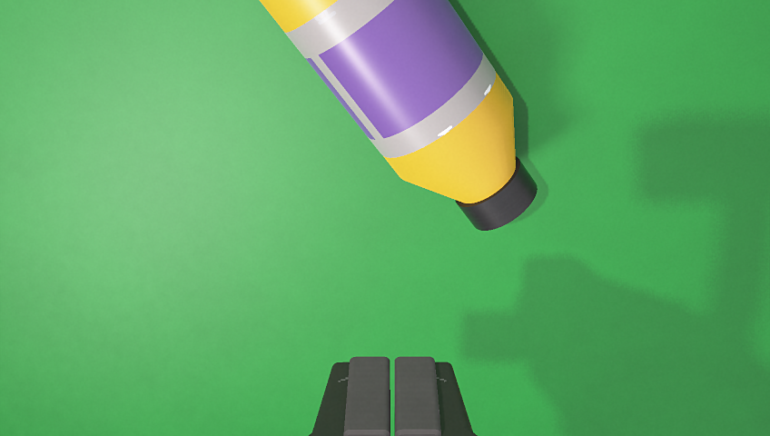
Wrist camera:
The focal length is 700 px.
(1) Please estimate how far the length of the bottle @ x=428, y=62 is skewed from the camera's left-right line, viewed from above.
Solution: 54 deg.
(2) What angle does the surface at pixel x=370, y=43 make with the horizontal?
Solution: 4 deg.
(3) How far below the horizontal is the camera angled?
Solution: 59 deg.
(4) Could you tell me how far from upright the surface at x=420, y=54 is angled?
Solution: 63 deg.
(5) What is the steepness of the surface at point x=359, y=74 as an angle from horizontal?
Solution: 18 deg.
